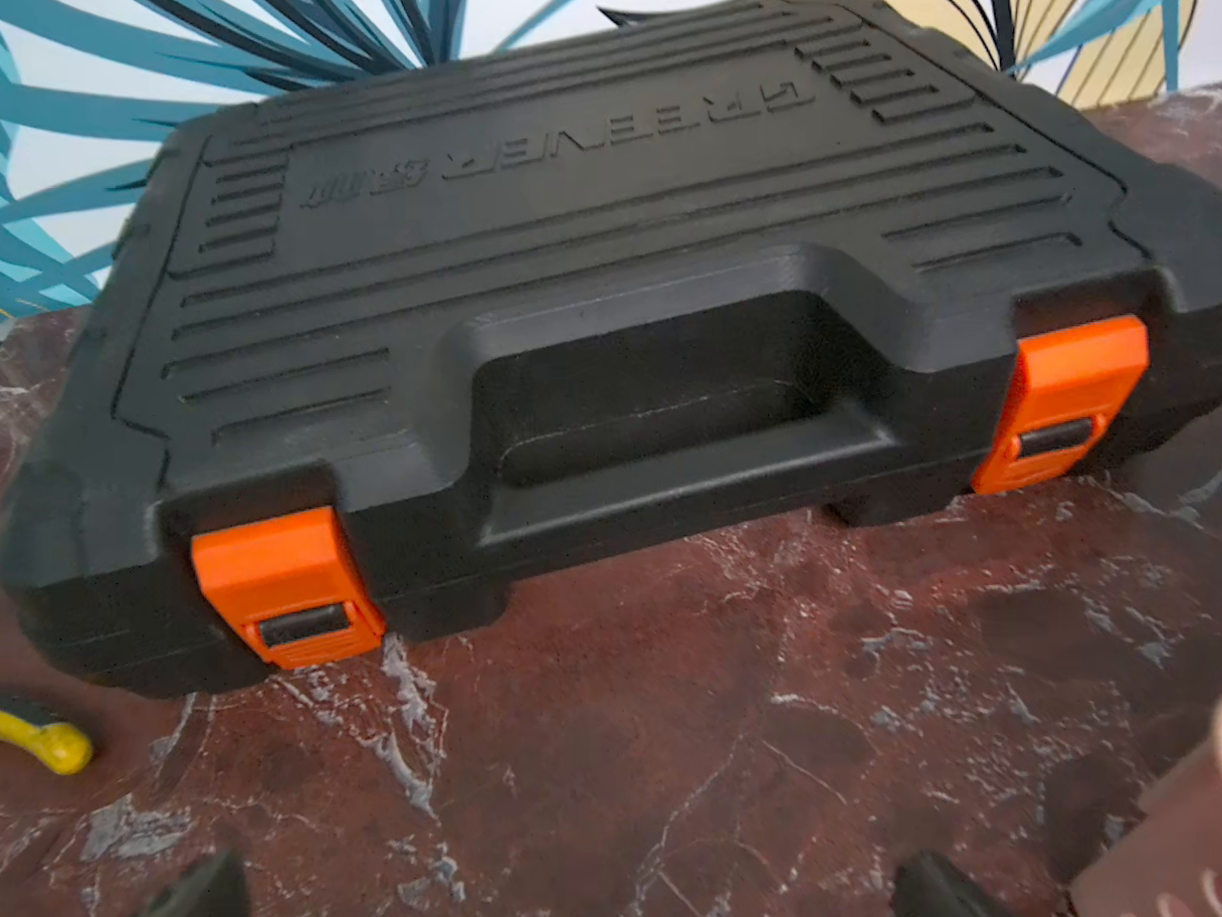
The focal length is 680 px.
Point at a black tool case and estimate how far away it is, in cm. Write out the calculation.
Pixel: (569, 303)
Endpoints: (32, 448), (1160, 163)
Size in the image = √((1160 − 32)² + (448 − 163)²) = 1163 px
Physical size ≈ 34.4 cm
Distance from the camera = focal length × physical size ÷ size in the image = 680 × 34.4 ÷ 1163 = 20.1 cm
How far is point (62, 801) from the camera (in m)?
0.204
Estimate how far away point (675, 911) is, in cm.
16.9
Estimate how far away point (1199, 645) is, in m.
0.196
